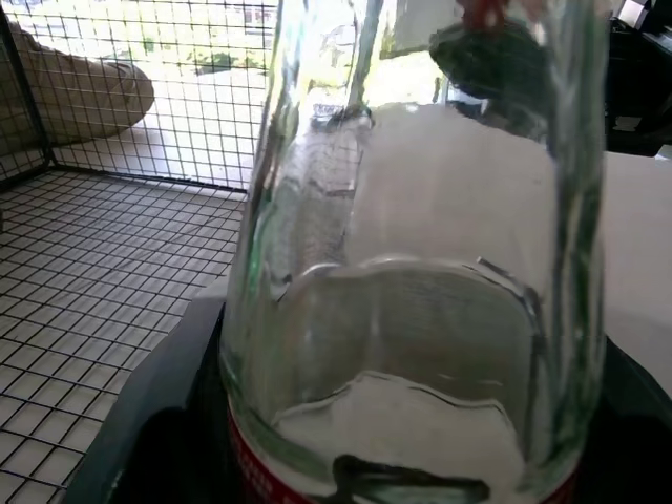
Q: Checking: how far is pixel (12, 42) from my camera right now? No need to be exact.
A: about 31 cm
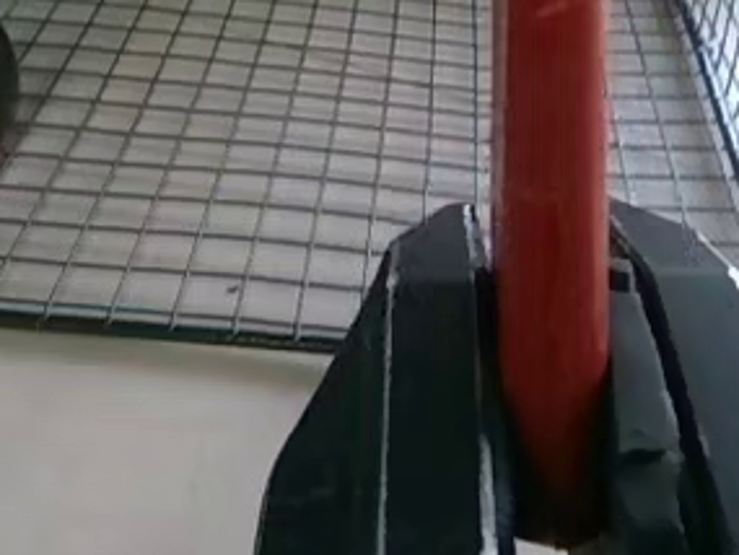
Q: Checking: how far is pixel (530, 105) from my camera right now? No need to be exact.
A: about 6 cm
